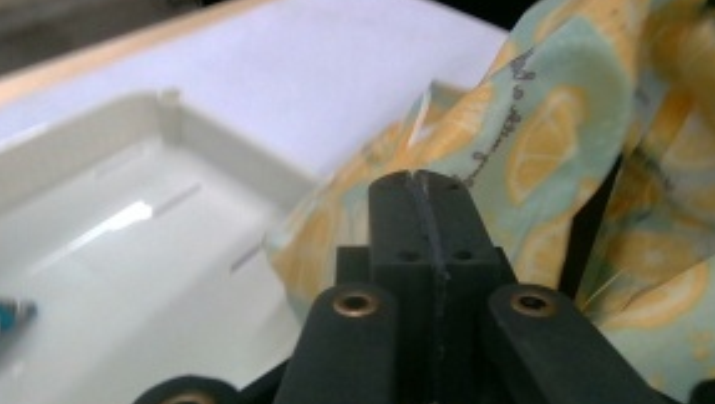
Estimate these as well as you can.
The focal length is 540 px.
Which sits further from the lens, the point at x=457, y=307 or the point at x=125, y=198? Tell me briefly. I think the point at x=125, y=198.
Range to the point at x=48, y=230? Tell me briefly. Approximately 0.302 m.
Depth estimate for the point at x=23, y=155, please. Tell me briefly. Roughly 0.304 m.
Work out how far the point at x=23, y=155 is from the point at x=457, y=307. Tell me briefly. Straight line: 0.305 m.
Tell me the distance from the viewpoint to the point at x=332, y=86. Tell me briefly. I'd say 0.449 m.
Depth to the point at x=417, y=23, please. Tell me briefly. 0.555 m, roughly.
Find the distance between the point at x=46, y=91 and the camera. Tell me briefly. Its depth is about 0.403 m.
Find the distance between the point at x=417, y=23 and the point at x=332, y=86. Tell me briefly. Around 0.161 m, point to point.
